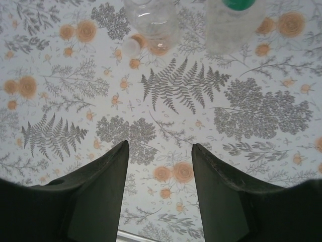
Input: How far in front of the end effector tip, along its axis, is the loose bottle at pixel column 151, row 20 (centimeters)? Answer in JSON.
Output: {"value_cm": 17}
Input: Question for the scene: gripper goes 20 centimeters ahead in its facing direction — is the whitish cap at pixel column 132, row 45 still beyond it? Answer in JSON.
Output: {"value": true}
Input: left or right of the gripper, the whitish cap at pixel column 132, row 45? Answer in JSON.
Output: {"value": "left"}
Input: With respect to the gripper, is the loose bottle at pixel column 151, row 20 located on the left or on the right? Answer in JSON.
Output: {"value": "left"}
